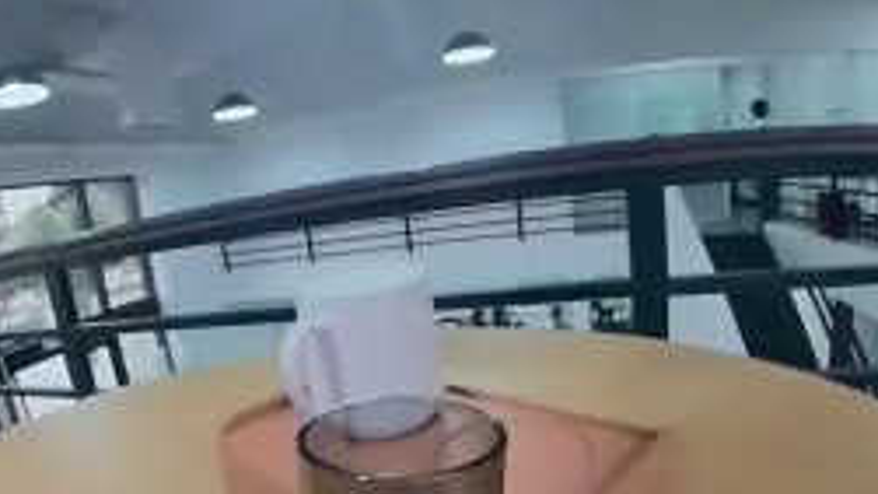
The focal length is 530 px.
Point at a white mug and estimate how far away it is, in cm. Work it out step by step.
Pixel: (372, 355)
Edge pixels: (280, 347), (436, 321)
Size in pixels = sqrt((436 - 280)^2 + (347 - 321)^2) = 158 px
Actual size ≈ 8.7 cm
Depth = focal length * actual size / size in pixels = 530 * 8.7 / 158 = 29.2 cm
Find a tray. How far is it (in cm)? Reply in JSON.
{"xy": [620, 474], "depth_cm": 21.5}
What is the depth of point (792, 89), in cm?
491.7
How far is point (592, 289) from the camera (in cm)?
83.5
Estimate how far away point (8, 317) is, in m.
4.81
